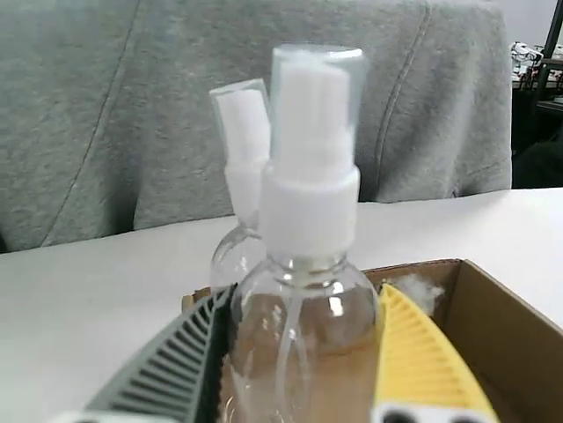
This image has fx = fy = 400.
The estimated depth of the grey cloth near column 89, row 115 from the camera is 32 cm.
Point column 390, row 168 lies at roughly 42 cm from the camera.
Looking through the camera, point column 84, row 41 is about 30 cm away.
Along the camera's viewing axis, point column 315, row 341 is 10 cm out.
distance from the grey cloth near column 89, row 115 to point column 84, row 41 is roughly 6 cm
